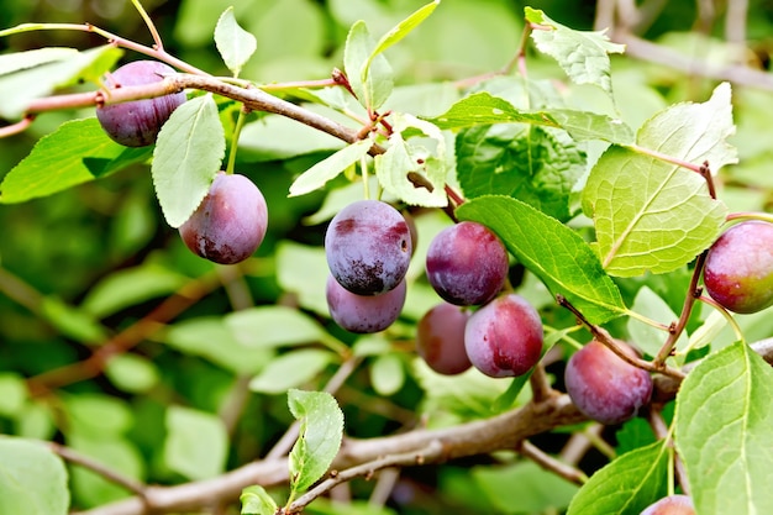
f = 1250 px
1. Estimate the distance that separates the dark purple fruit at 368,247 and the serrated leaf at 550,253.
6.2 cm
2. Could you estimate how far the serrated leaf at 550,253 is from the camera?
42.3 cm
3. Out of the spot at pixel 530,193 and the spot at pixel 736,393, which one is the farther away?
The spot at pixel 530,193
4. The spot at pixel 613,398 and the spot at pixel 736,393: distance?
6.3 cm
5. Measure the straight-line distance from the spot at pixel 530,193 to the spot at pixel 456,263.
6.6 cm
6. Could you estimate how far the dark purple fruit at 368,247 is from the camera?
41.6 cm
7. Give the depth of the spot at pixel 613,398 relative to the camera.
45.0 cm
